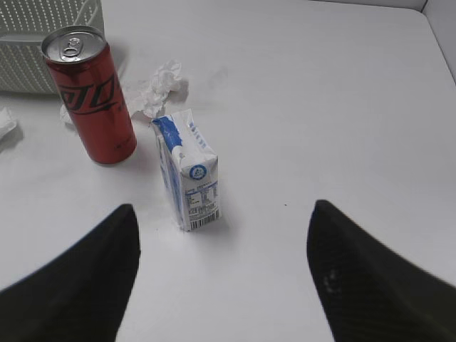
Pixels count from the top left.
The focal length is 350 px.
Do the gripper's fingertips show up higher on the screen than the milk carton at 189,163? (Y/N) N.
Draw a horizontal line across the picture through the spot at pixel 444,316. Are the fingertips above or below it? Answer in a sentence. The fingertips appear above the spot at pixel 444,316 in the picture.
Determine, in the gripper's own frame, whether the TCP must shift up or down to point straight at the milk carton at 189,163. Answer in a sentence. For pointing at the milk carton at 189,163, the required vertical shift in the end effector's frame is down.
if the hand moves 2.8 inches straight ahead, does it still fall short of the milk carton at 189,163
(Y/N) Y
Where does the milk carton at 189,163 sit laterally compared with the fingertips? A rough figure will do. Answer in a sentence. The TCP must translate sideways to align with the milk carton at 189,163, by 1 inch left.
